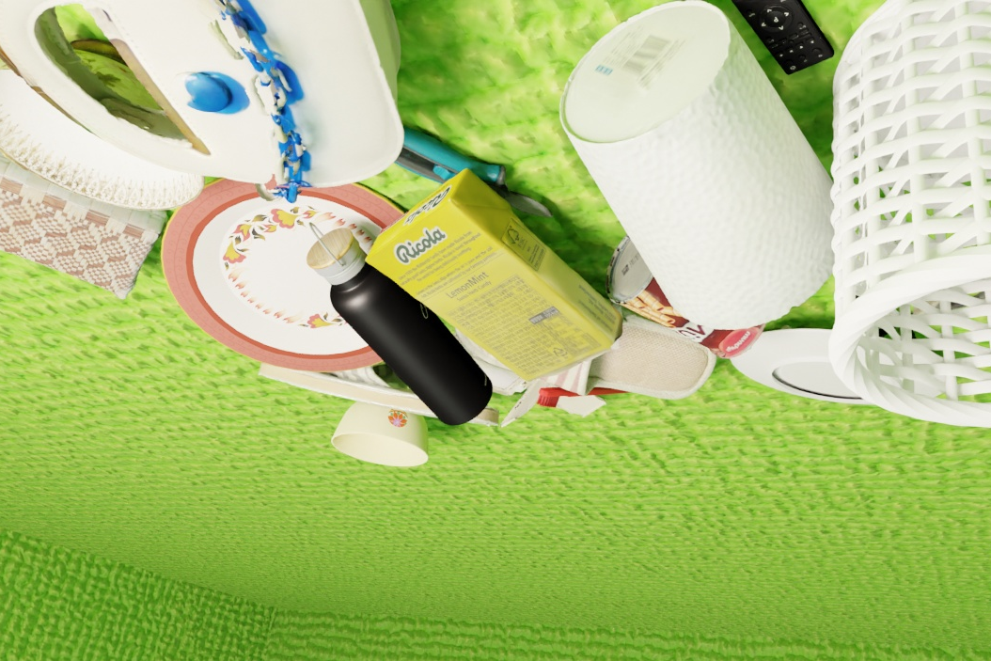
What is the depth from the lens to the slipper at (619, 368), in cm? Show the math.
Edge pixels: (469, 351), (716, 356)
Real size parallel to the image plane ≈ 22.7 cm
Apparent size = √((716 − 469)² + (356 − 351)²) = 247 px
Focal length ≈ 860 px
Depth = focal length × real size / apparent size = 860 × 22.7 / 247 = 79.0 cm
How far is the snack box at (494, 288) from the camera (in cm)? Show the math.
Edge pixels: (412, 207), (588, 360)
Real size parallel to the image plane ≈ 18.3 cm
Apparent size = √((588 − 412)² + (360 − 207)²) = 233 px
Depth = focal length × real size / apparent size = 860 × 18.3 / 233 = 67.5 cm
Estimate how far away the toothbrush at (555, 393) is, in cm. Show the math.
Edge pixels: (539, 392), (627, 392)
Real size parallel to the image plane ≈ 8.9 cm
Apparent size = 627 − 539 = 88 px
Depth = focal length × real size / apparent size = 860 × 8.9 / 88 = 87.0 cm
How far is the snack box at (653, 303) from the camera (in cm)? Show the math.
Edge pixels: (611, 258), (747, 349)
Real size parallel to the image plane ≈ 13.4 cm
Apparent size = √((747 − 611)² + (349 − 258)²) = 164 px
Depth = focal length × real size / apparent size = 860 × 13.4 / 164 = 70.3 cm
